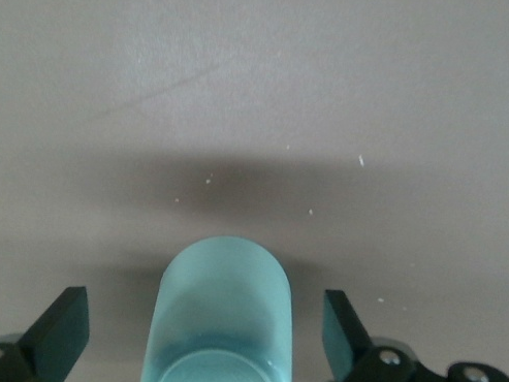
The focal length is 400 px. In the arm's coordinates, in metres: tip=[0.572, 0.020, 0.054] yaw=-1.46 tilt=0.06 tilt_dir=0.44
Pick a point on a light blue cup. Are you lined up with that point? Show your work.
Light blue cup: pixel (220, 338)
Going straight down, the gripper lands at: (209, 299)
Offset right in the image ~ 0.006 m
Offset up in the image ~ -0.004 m
Image right, in the arm's axes = (cos(yaw), sin(yaw)) = (cos(-1.46), sin(-1.46)) = (0.111, -0.994)
Image up, in the arm's axes = (-sin(yaw), cos(yaw)) = (0.994, 0.111)
Move = offset right * image right + offset up * image up = 0.006 * (0.111, -0.994) + (-0.004) * (0.994, 0.111) = (-0.003, -0.006) m
Goal = tip + move = (0.572, 0.020) + (-0.003, -0.006) = (0.569, 0.014) m
Length of the move = sqrt((-0.003)**2 + (-0.006)**2) = 0.007 m
Lined up (within 0.02 m)? 0.007 < 0.02, so yes
